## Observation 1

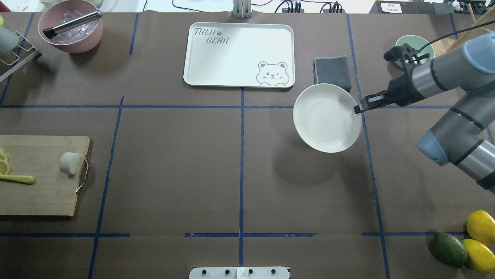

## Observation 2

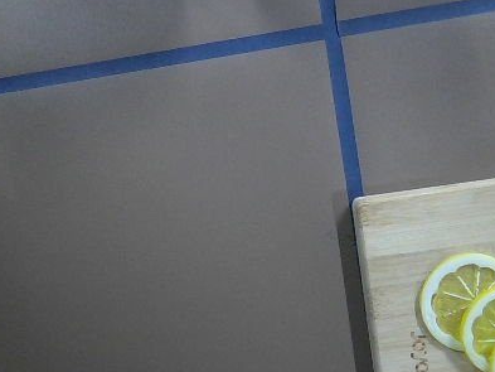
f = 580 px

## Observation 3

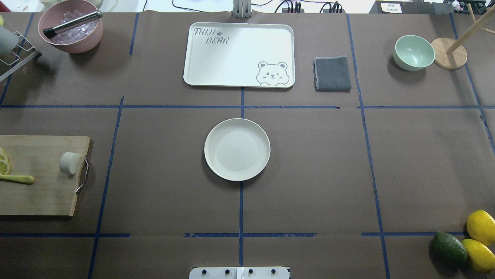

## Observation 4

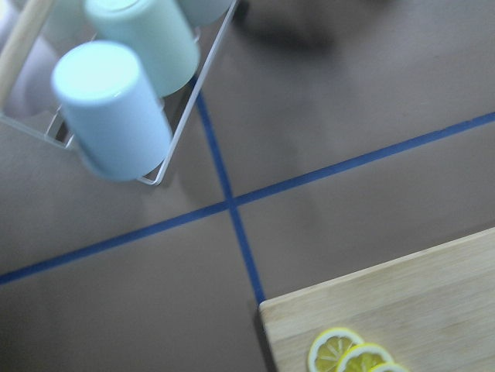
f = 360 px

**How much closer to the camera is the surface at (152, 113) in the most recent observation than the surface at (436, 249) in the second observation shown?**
0.081 metres

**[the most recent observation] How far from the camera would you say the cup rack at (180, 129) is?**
about 0.404 metres

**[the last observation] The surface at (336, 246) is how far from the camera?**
about 0.382 metres

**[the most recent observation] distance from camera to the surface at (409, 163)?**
about 0.390 metres

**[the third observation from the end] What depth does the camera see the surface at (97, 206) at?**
about 0.385 metres

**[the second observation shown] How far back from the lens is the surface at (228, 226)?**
about 0.383 metres

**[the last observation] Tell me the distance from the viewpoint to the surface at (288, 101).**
about 0.404 metres

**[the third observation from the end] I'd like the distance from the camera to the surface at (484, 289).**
about 0.360 metres

